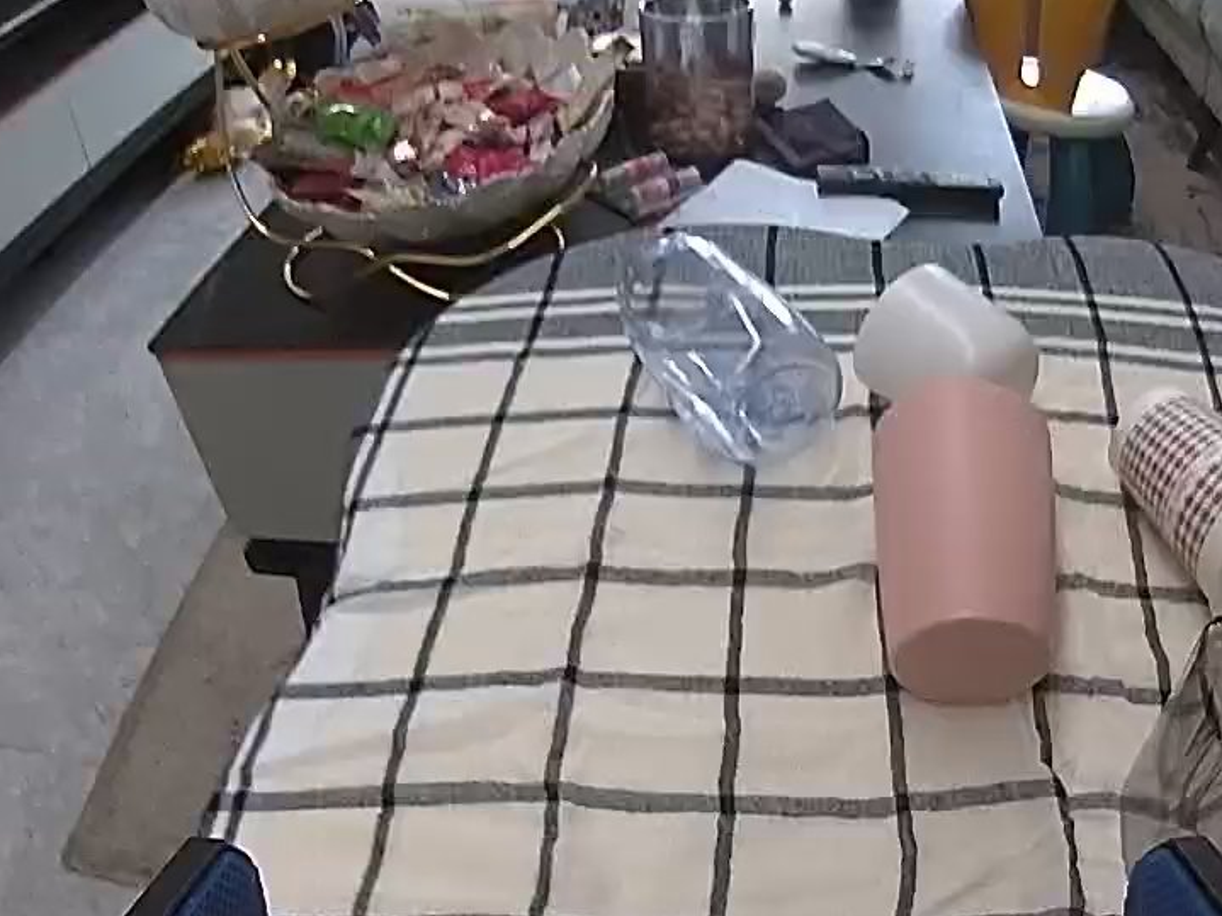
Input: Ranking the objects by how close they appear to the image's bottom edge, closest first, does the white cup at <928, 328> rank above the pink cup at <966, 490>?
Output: no
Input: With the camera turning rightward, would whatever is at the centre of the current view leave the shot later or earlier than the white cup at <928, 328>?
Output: earlier
